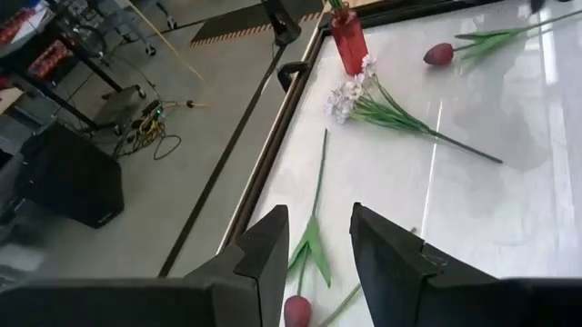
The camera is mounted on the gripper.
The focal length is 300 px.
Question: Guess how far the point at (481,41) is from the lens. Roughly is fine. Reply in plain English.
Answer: About 0.5 metres.

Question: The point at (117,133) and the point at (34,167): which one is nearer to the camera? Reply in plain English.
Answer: The point at (34,167) sits closer.

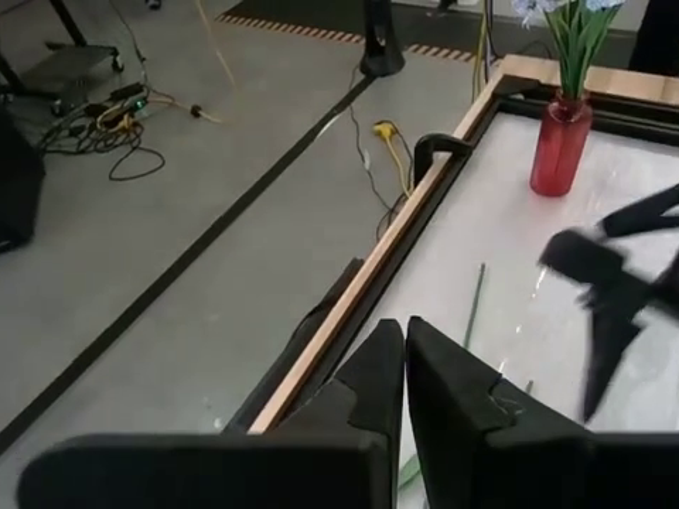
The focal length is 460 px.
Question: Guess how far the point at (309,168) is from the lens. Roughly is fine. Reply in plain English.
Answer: About 2.0 metres.

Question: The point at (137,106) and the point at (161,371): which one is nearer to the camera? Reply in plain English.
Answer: The point at (161,371) sits closer.

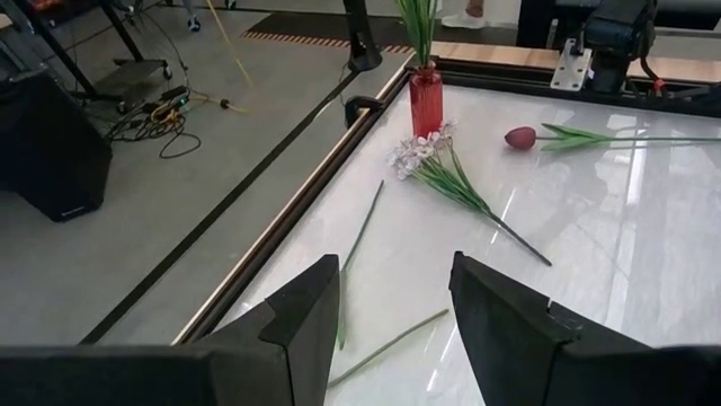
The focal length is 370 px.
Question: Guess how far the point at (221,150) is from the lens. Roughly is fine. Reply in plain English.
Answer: About 2.2 metres.

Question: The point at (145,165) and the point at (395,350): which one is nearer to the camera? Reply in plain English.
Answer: The point at (395,350) sits closer.

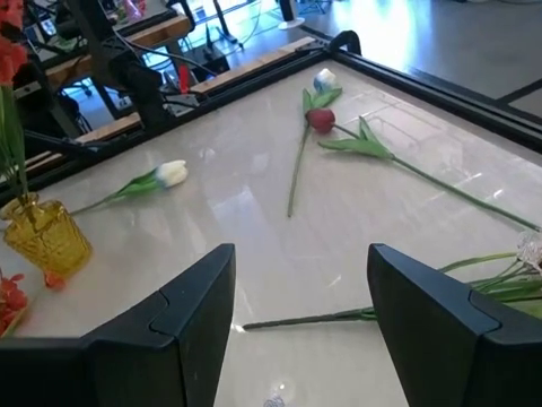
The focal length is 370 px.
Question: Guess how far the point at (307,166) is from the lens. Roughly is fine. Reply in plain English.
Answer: About 0.4 metres.

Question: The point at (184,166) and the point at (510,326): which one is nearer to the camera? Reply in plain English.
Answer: The point at (510,326) sits closer.

